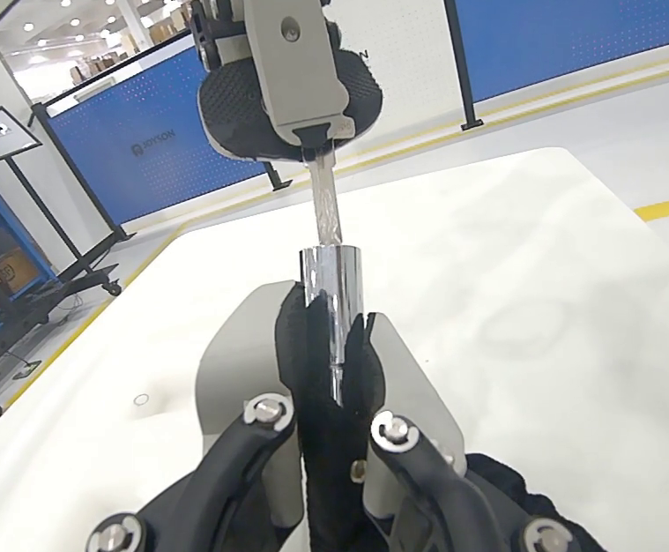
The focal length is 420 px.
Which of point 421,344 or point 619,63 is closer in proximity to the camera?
point 421,344

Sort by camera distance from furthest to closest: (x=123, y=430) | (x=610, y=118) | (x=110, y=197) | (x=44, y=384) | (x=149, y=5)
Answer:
(x=149, y=5) > (x=110, y=197) > (x=610, y=118) > (x=44, y=384) > (x=123, y=430)

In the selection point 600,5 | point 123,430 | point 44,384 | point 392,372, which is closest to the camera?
point 392,372

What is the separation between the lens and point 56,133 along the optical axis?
3379 mm

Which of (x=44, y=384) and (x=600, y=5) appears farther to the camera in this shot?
(x=600, y=5)

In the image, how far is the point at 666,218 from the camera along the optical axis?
1.340 m

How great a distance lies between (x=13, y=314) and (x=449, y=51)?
299.2cm

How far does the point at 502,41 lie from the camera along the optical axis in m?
2.635

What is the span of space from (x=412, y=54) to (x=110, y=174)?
8.144 ft

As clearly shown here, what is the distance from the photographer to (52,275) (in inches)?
116.28

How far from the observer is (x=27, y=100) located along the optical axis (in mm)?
3217

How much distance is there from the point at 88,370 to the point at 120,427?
0.339 ft

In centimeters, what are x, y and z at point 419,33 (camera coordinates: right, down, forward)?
(51.8, -147.6, 271.0)

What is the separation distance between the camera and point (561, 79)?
2678mm

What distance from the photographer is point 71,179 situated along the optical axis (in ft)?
11.353

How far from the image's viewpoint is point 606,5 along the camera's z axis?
2431 mm

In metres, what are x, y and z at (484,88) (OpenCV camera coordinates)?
(0.954, -1.188, 2.790)

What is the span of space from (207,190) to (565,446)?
352.3cm

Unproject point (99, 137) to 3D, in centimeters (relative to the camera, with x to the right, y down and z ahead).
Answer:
(-182.4, -107.6, 334.4)

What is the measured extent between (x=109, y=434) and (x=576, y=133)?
2.526m

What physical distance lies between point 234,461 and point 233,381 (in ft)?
0.077

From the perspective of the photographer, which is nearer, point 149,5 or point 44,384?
point 44,384

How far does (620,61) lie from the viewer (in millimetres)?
2561
